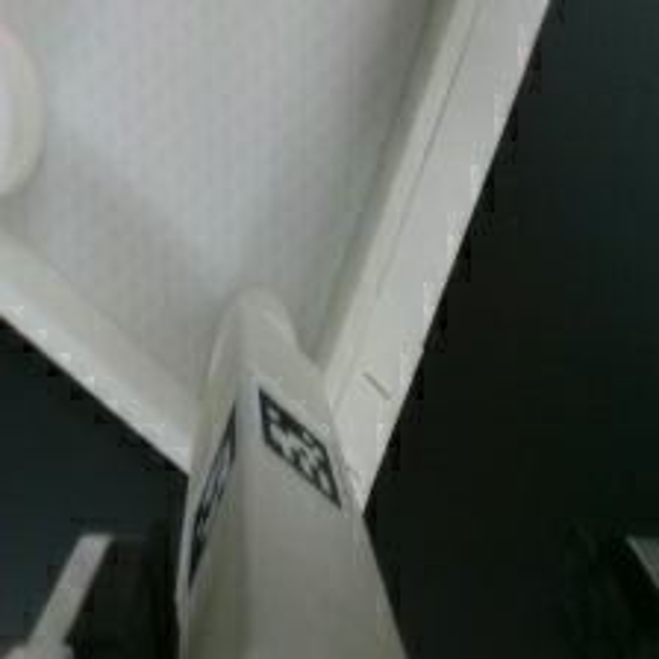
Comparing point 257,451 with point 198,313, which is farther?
point 198,313

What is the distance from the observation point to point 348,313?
0.163 meters

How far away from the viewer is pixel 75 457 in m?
0.182

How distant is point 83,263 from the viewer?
0.555ft

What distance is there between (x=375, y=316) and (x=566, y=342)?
0.103 metres

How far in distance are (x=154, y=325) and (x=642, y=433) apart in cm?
22.5

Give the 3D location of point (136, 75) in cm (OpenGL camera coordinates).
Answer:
(-7.0, 4.9, -16.4)

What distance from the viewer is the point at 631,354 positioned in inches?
8.61

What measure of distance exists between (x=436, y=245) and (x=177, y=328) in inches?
3.88

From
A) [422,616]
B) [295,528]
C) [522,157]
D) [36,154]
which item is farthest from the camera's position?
[422,616]

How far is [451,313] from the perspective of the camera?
0.200 metres

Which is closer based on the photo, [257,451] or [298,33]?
[257,451]

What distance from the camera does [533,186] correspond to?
0.199 metres

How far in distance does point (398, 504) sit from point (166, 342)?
10.6 cm

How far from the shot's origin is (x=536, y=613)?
23.0 cm

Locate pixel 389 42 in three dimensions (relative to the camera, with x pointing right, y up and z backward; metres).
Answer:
(0.021, 0.060, -0.177)

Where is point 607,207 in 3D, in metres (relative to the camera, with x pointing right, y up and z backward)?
(0.121, 0.029, -0.206)

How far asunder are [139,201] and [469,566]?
6.64 inches

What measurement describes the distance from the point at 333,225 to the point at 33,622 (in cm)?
15.1

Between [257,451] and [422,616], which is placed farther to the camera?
[422,616]

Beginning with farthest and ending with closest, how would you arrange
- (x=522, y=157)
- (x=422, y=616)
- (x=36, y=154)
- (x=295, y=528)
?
(x=422, y=616), (x=522, y=157), (x=36, y=154), (x=295, y=528)

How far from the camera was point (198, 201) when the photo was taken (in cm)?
17.3

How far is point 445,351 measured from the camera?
0.662ft
